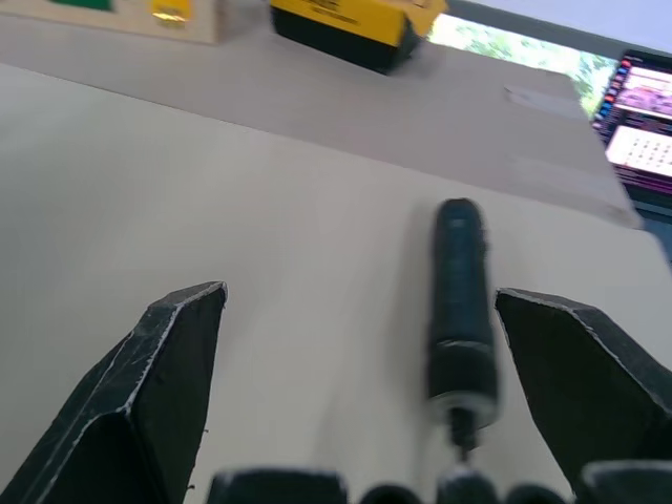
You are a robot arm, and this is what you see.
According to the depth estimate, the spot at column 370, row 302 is 25 cm from the camera.
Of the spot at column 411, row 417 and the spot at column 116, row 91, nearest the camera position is the spot at column 411, row 417.
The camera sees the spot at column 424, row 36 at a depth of 52 cm.
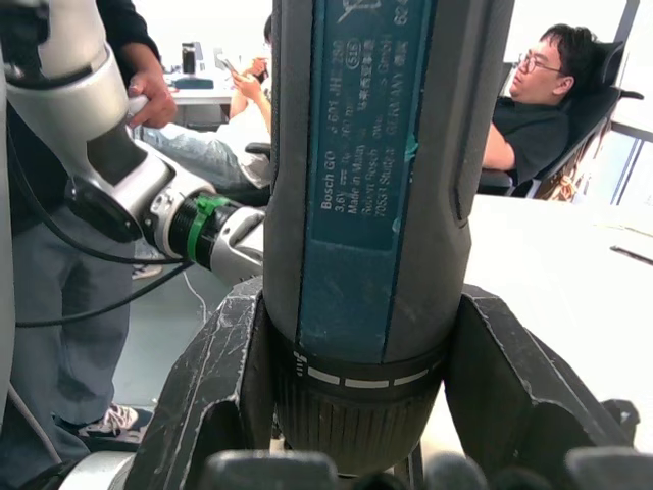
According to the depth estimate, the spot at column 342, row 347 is 7 cm from the camera.
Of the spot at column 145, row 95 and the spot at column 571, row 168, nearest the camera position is the spot at column 145, row 95.
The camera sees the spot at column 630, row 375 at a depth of 31 cm.
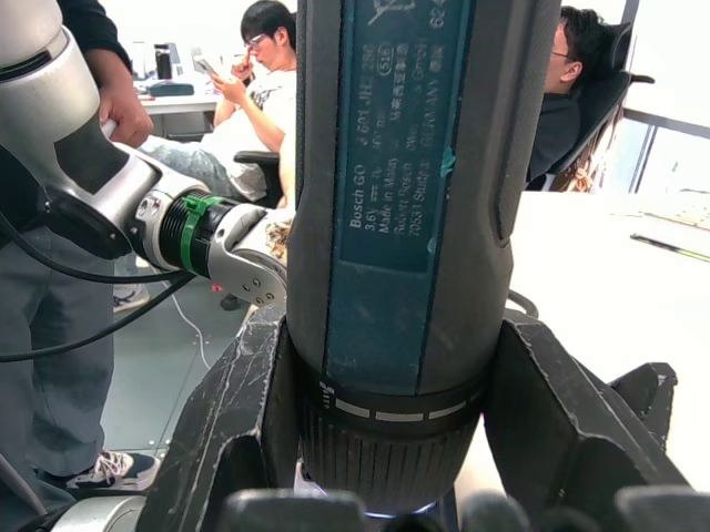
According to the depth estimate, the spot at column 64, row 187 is 26 cm from the camera.
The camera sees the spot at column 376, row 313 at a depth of 6 cm.
